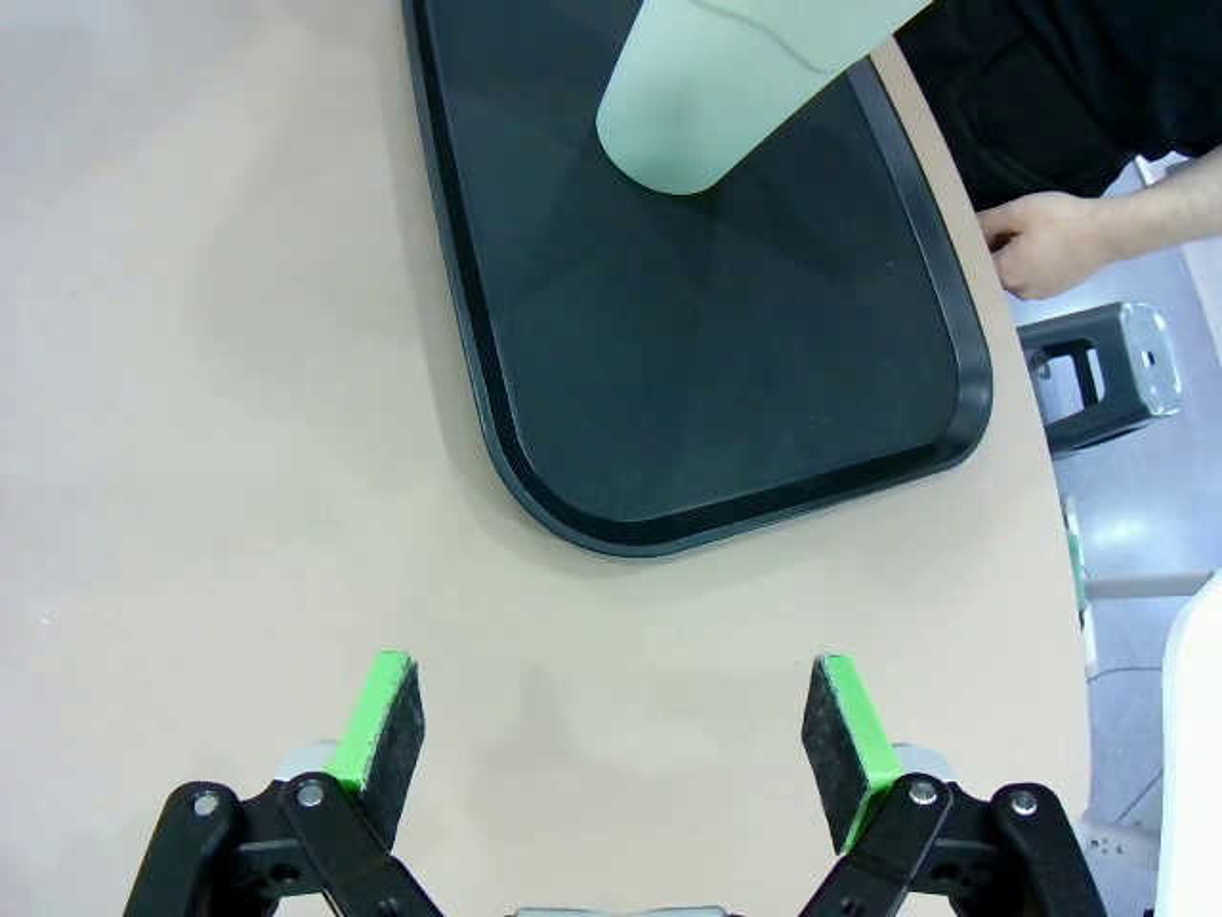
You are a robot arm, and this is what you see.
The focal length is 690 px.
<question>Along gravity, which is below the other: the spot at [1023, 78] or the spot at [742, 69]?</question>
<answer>The spot at [1023, 78].</answer>
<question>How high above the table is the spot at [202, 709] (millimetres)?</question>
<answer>About 0 mm.</answer>
